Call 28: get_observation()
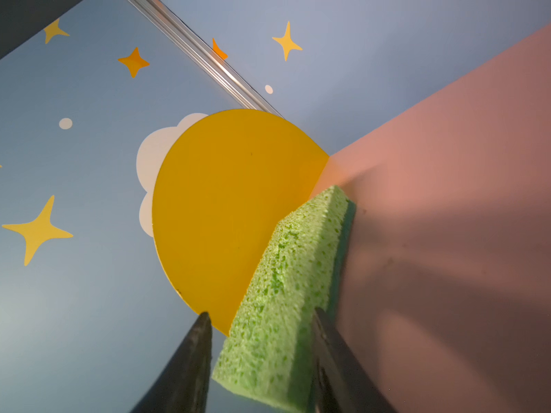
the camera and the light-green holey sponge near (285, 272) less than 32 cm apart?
yep

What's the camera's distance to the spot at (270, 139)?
around 23.9 cm

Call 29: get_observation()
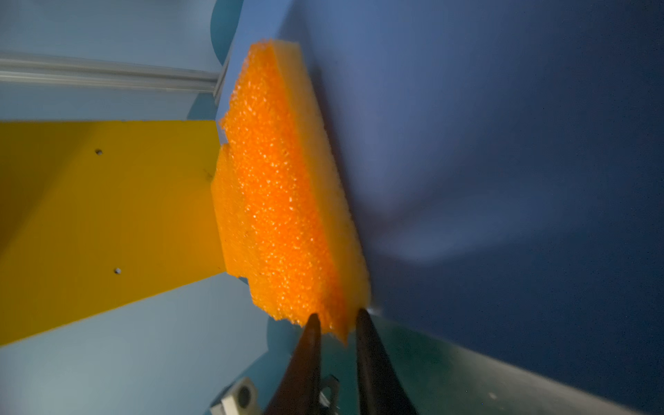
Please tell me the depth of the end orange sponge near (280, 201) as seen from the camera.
around 10.4 cm

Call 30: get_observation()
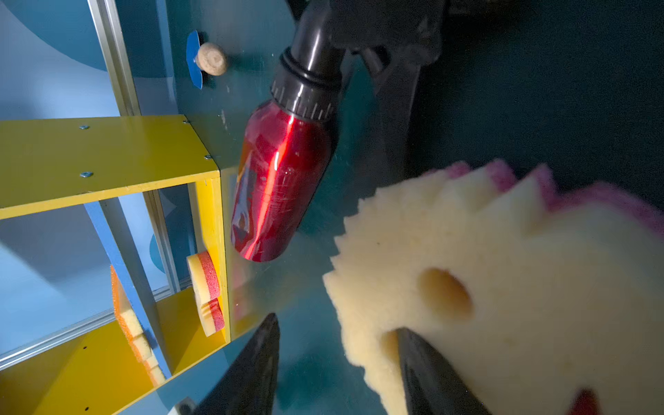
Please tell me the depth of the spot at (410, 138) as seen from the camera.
around 10.1 cm

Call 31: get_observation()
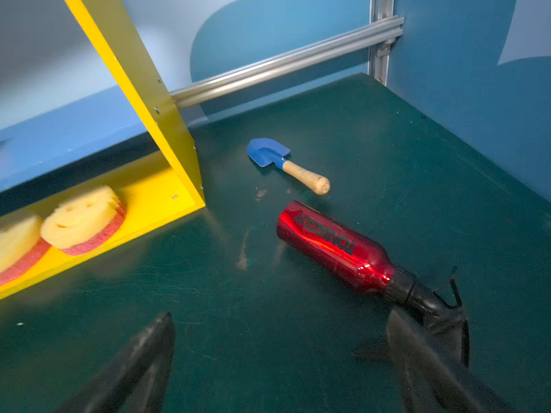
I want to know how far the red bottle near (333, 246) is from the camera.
around 22.2 cm

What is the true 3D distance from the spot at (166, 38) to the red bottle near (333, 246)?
around 48.3 cm

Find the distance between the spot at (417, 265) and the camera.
around 23.6 cm

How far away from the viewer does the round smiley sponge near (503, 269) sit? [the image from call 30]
around 6.3 cm

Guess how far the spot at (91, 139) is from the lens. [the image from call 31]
around 26.6 cm

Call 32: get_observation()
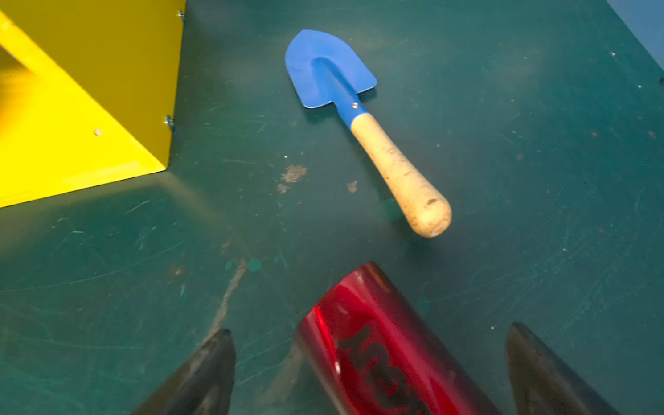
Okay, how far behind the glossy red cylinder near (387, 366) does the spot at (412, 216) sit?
around 4.0 cm

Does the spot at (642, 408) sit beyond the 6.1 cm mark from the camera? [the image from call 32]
yep

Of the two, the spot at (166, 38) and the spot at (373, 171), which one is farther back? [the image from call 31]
the spot at (166, 38)

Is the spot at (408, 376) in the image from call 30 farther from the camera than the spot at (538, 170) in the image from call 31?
nope

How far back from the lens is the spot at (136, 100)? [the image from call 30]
around 40.7 cm

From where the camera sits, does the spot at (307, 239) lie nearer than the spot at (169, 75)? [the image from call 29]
yep

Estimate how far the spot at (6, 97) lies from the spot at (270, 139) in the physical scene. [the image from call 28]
around 51.1 cm

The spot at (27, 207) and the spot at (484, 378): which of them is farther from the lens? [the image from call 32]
the spot at (27, 207)

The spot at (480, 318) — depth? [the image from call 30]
around 6.7 cm

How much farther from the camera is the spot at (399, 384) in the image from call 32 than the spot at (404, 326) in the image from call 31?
2.7 cm

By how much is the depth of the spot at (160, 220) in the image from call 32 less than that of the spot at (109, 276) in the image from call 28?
20.6 cm

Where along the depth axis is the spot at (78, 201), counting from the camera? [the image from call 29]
around 25.0 cm

